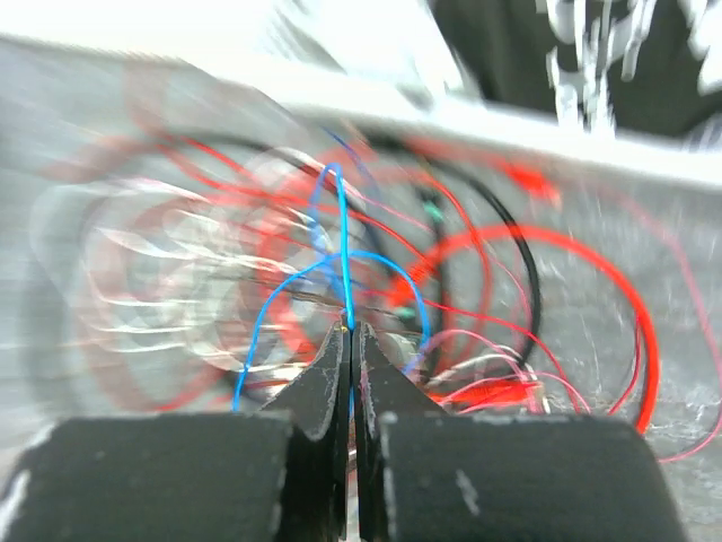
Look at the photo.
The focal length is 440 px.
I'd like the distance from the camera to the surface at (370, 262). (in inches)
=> Around 12.7 inches
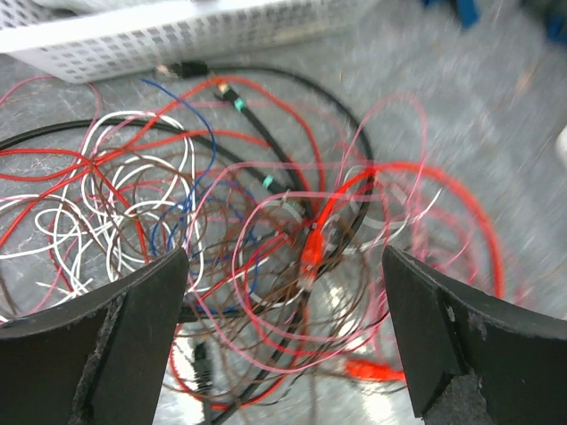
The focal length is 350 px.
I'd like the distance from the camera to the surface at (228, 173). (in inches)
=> Around 12.0 inches
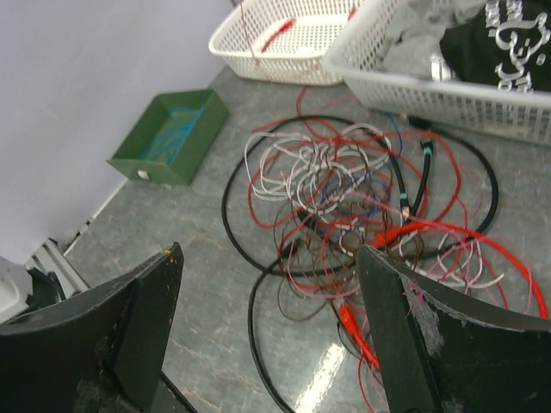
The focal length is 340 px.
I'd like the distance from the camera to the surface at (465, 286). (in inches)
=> Around 13.6 inches
